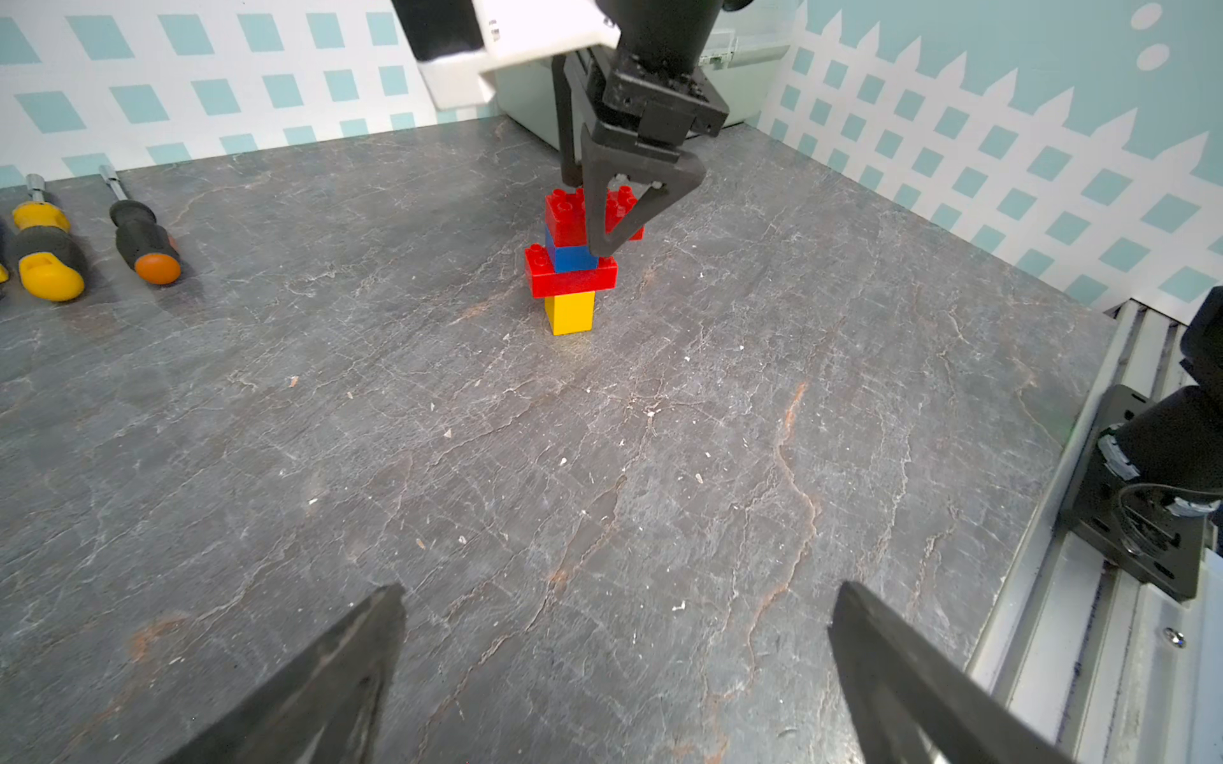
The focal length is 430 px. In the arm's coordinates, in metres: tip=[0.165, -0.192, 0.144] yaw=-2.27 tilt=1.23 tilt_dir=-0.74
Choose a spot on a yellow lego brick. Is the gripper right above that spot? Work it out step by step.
Yellow lego brick: pixel (571, 309)
Where the gripper would land: (583, 710)
Error right in the picture ~ -0.022 m
Error up in the picture ~ 0.231 m
Picture right, in the arm's axes = (cos(yaw), sin(yaw)) = (cos(-2.27), sin(-2.27)) = (-0.644, -0.765)
Picture up, in the arm's axes = (-sin(yaw), cos(yaw)) = (0.765, -0.644)
Move = error right * picture right + error up * picture up = -0.022 * (-0.644, -0.765) + 0.231 * (0.765, -0.644) = (0.191, -0.132) m
Target = tip + move = (0.165, -0.192) + (0.191, -0.132) = (0.356, -0.324) m
Length of the move = sqrt(0.191**2 + (-0.132)**2) = 0.232 m
Lined up (within 0.02 m)? 0.232 >= 0.02, so no
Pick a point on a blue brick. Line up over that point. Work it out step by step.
Blue brick: pixel (571, 258)
Where the gripper would land: (583, 710)
Error right in the picture ~ -0.023 m
Error up in the picture ~ 0.231 m
Picture right, in the arm's axes = (cos(yaw), sin(yaw)) = (cos(-2.27), sin(-2.27)) = (-0.644, -0.765)
Picture up, in the arm's axes = (-sin(yaw), cos(yaw)) = (0.765, -0.644)
Move = error right * picture right + error up * picture up = -0.023 * (-0.644, -0.765) + 0.231 * (0.765, -0.644) = (0.192, -0.131) m
Target = tip + move = (0.165, -0.192) + (0.192, -0.131) = (0.357, -0.323) m
Length of the move = sqrt(0.192**2 + (-0.131)**2) = 0.232 m
Lined up already (within 0.02 m)? 0.232 >= 0.02, so no
